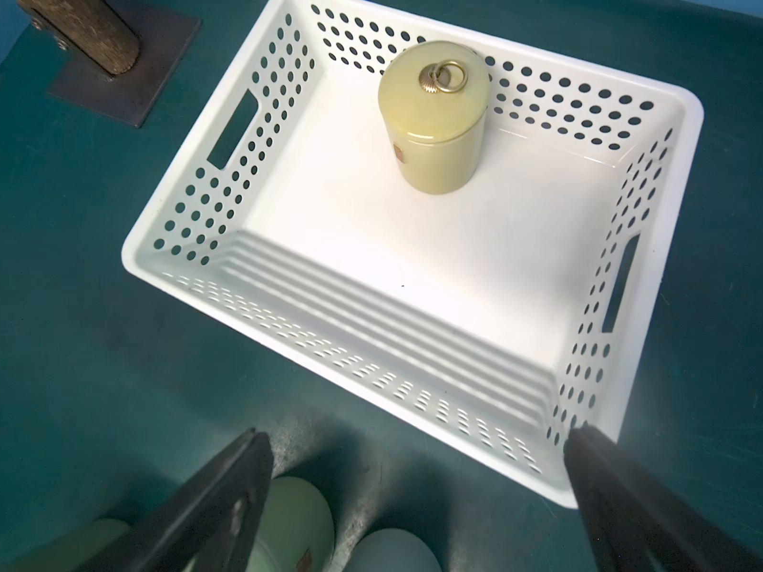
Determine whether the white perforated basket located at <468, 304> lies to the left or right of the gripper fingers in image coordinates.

right

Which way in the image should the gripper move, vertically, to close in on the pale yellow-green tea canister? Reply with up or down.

up

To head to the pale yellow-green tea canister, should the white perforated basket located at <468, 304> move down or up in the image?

up

